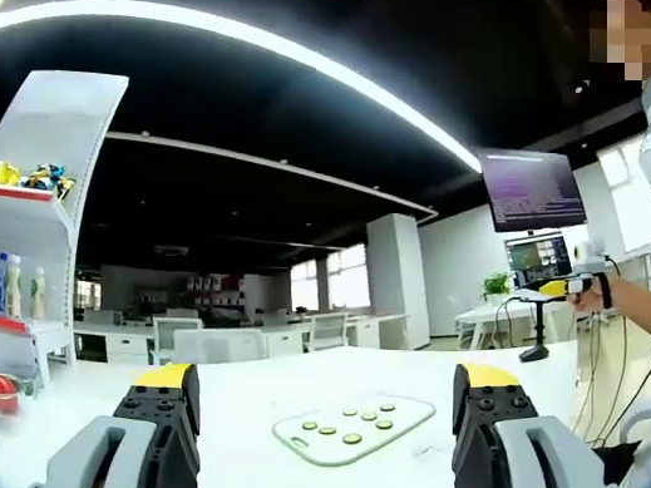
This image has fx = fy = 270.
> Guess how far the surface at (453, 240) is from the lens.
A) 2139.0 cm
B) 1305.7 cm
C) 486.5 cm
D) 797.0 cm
C
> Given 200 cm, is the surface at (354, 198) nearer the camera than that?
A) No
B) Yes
A
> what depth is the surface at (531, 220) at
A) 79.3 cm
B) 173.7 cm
A
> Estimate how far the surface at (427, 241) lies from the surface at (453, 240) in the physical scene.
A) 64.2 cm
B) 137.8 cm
A
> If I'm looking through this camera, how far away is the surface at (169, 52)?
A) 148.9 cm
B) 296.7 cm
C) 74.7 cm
A
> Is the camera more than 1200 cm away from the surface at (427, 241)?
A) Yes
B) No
B
